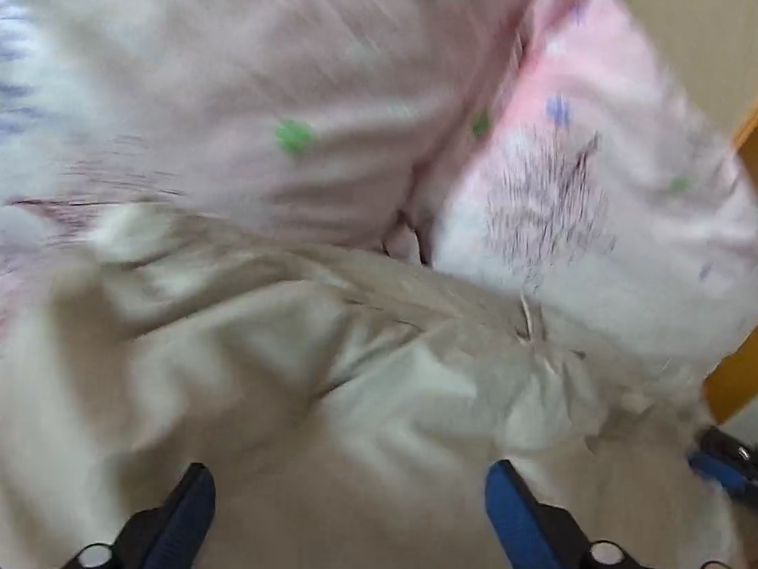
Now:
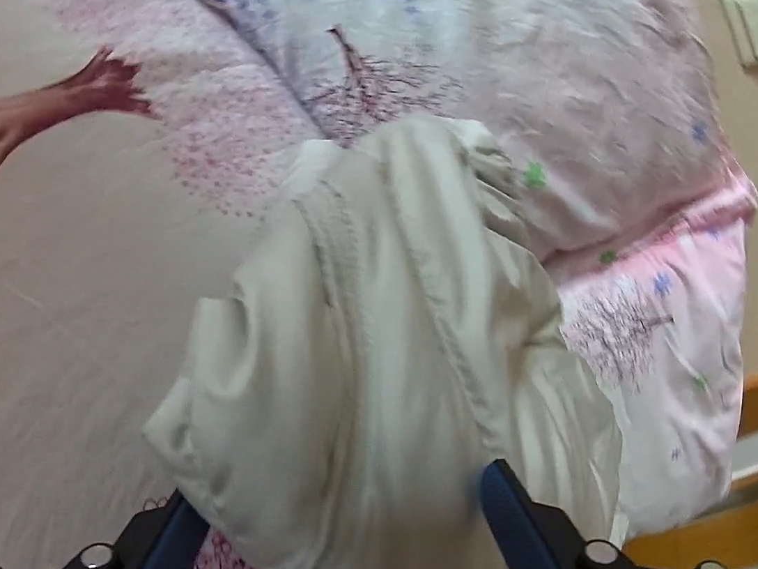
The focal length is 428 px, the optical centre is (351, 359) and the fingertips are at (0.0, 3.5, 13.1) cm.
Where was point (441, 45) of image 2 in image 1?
[89, 122]
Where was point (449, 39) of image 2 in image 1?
[91, 109]
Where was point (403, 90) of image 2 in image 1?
[97, 191]
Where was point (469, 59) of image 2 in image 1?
[123, 104]
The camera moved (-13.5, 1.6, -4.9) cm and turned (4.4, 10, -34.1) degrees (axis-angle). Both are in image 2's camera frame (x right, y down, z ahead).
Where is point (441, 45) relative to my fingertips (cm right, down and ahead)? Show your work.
In image 1: (89, 122)
Lens distortion: too large to triangulate
Estimated depth: about 21.7 cm
Right of the camera: about 5.8 cm
Down from the camera: about -20.3 cm
Offset = (right, down, depth) - fingertips = (5.8, -20.3, 21.7) - (0.0, 3.5, 13.1) = (5.8, -23.8, 8.6) cm
Between the fingers? no
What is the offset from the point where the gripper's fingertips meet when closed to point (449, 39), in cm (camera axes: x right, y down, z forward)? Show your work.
In image 1: (91, 109)
Lens distortion: too large to triangulate
Estimated depth: about 21.4 cm
Right of the camera: about 6.3 cm
Down from the camera: about -20.7 cm
Offset = (right, down, depth) - fingertips = (6.3, -20.7, 21.4) - (0.0, 3.5, 13.1) = (6.3, -24.2, 8.3) cm
Between the fingers? no
